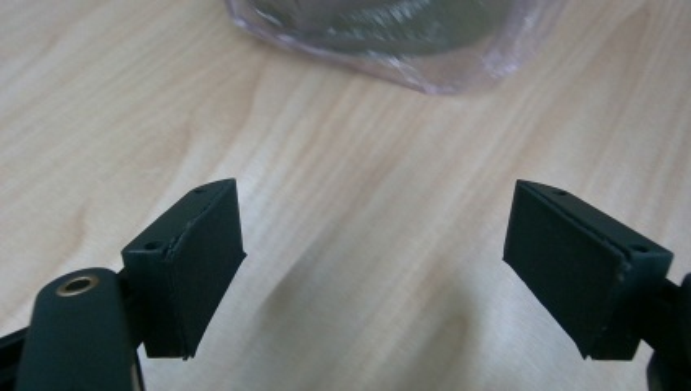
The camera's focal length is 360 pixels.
true distance pixel <114, 297> to pixel <536, 331> ... 114 mm
distance from pixel <207, 295> to pixel <180, 217> ... 18 mm
viewer distance to pixel <431, 305> ... 114 mm
pixel <618, 88> to pixel <207, 295> depth separation ... 79 mm
Distance (pixel <618, 88>, pixel <431, 305>) ... 132 mm
depth reading for pixel <79, 232> ... 128 mm
pixel <180, 217> depth (from camera) ... 74 mm
pixel <114, 297>/pixel <536, 331> farther from lens ... pixel <536, 331>
